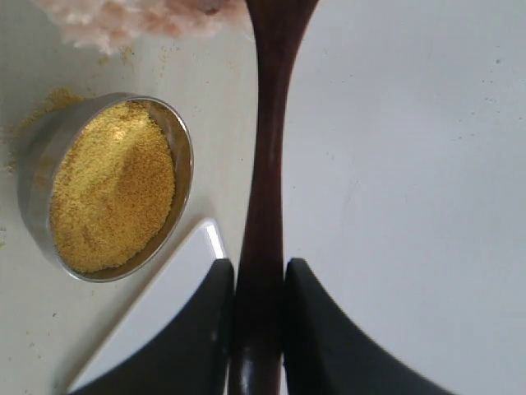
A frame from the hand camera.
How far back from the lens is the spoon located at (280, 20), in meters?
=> approximately 0.116 m
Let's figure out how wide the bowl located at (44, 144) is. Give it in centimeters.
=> approximately 13.4 cm
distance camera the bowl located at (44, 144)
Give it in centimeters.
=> approximately 26.0 cm
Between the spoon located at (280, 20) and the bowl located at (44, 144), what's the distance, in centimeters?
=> approximately 20.5 cm
